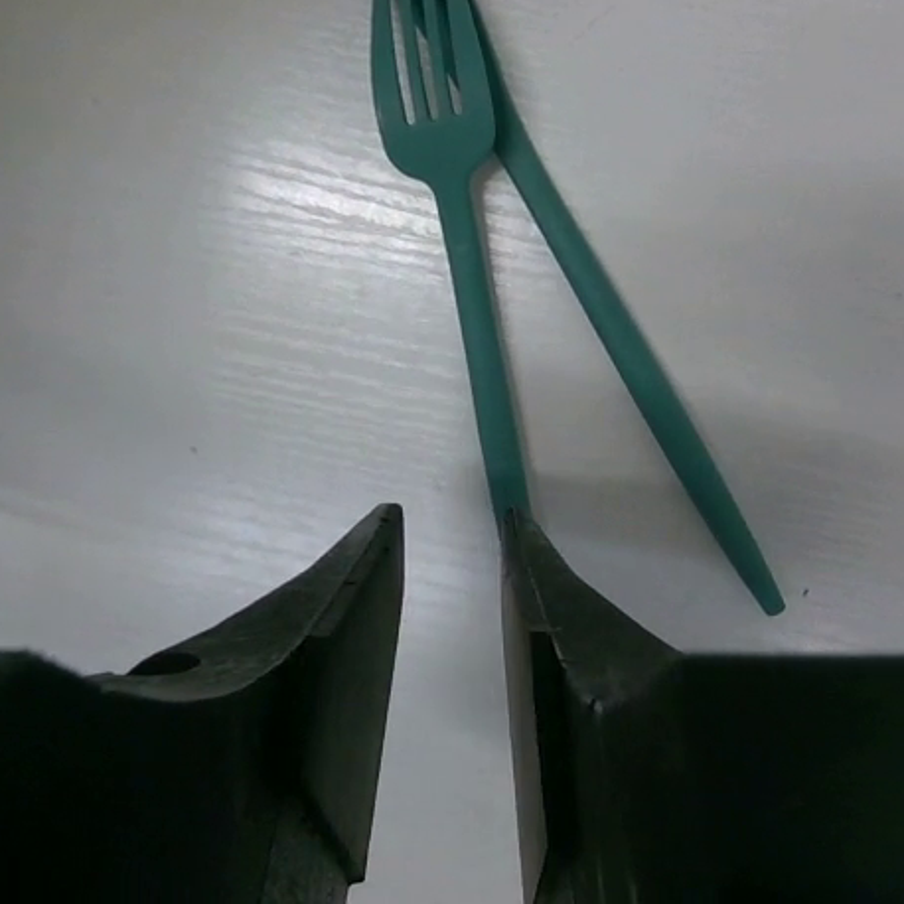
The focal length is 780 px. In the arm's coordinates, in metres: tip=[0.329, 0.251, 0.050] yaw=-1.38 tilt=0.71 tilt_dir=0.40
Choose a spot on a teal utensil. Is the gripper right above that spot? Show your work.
Teal utensil: at (666, 415)
Spot straight below the gripper: (480, 481)
Gap right in the picture ≈ 0.042 m
Gap up in the picture ≈ 0.016 m
Picture right, in the arm's axes = (cos(yaw), sin(yaw)) = (cos(-1.38), sin(-1.38)) = (0.190, -0.982)
Picture up, in the arm's axes = (-sin(yaw), cos(yaw)) = (0.982, 0.190)
Move = gap right × picture right + gap up × picture up = 0.042 × (0.190, -0.982) + 0.016 × (0.982, 0.190) = (0.024, -0.038) m
Goal = tip + move = (0.329, 0.251) + (0.024, -0.038) = (0.353, 0.213) m
Length of the move = √(0.024² + (-0.038)²) = 0.045 m
Lined up (within 0.02 m)? 0.045 ≥ 0.02, so no
